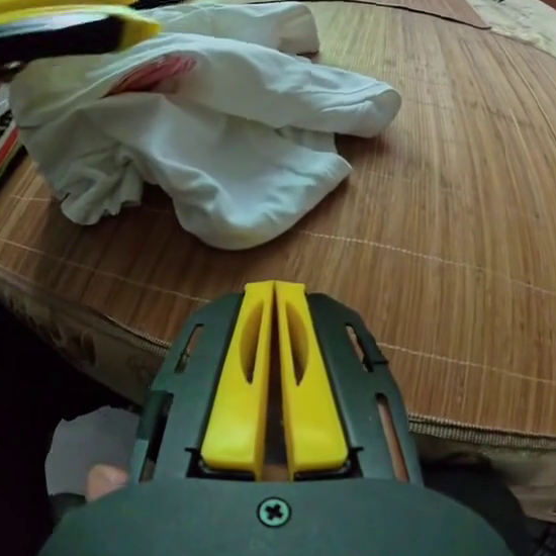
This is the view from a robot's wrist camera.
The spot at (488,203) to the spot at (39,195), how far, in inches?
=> 21.1 in
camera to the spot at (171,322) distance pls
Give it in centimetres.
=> 19.6 cm
